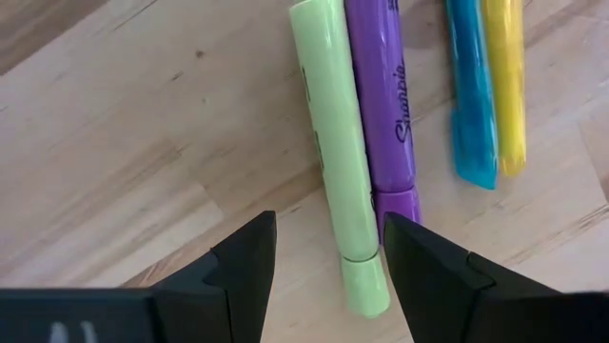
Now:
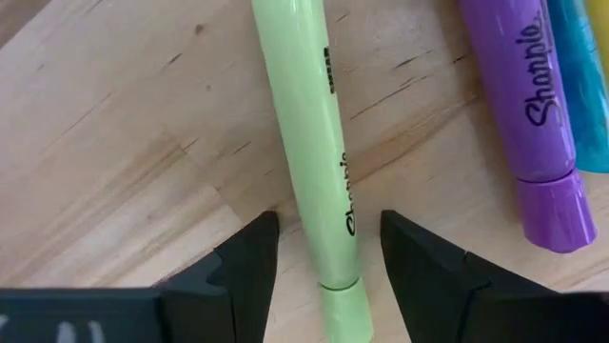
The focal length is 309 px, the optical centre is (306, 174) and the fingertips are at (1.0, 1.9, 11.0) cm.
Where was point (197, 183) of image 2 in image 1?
[187, 181]
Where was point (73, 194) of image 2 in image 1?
[73, 188]
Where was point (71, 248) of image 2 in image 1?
[66, 237]
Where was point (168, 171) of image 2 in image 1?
[164, 170]
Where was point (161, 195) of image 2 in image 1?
[155, 191]
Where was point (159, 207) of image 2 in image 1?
[152, 201]
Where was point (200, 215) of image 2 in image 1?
[189, 209]
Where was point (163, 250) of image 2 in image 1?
[154, 239]
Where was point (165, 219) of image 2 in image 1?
[157, 212]
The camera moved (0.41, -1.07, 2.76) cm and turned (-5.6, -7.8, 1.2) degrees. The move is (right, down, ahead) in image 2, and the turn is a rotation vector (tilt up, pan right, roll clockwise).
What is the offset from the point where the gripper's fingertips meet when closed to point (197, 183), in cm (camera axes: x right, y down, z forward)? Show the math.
Same point in image 1: (187, 181)
Lens distortion: small
Corrected for the turn = (187, 181) rotated by (5.6, 7.8, -1.2) degrees = (233, 153)
Shift in x = 233 - 197 = 36 px
Pixels from centre = 233 - 306 = -73 px
Depth = (focal length * move right - pixels from centre * move ahead) / shift = (309 * 0.41 - (-73) * 2.76) / 36 = (126.69 - (-201.48)) / 36 = 328.17 / 36 = 9.1 cm
Right of the camera = (x - centre x) * depth / focal length = (197 - 306) * 9.1 / 309 = -3.2 cm
Down from the camera = (y - centre y) * depth / focal length = (183 - 174) * 9.1 / 309 = 0.3 cm
From the fingertips = (right, down, depth) - fingertips = (-3.2, 0.3, 9.1) - (1.0, 1.9, 11.0) = (-4.2, -1.6, -1.9) cm
Is that point where the fingertips would close? no
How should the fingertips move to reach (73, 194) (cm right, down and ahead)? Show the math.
Same point in image 1: (73, 188)
Lens distortion: small
Corrected for the turn = (73, 188) rotated by (5.6, 7.8, -1.2) degrees = (133, 162)
Shift in x = 133 - 73 = 60 px
Pixels from centre = 133 - 306 = -173 px
Depth = (focal length * move right - pixels from centre * move ahead) / shift = (309 * 0.41 - (-173) * 2.76) / 60 = (126.69 - (-477.48)) / 60 = 604.17 / 60 = 10.1 cm
Right of the camera = (x - centre x) * depth / focal length = (73 - 306) * 10.1 / 309 = -7.6 cm
Down from the camera = (y - centre y) * depth / focal length = (194 - 174) * 10.1 / 309 = 0.7 cm
From the fingertips = (right, down, depth) - fingertips = (-7.6, 0.7, 10.1) - (1.0, 1.9, 11.0) = (-8.6, -1.2, -0.9) cm
Is that point where the fingertips would close? no
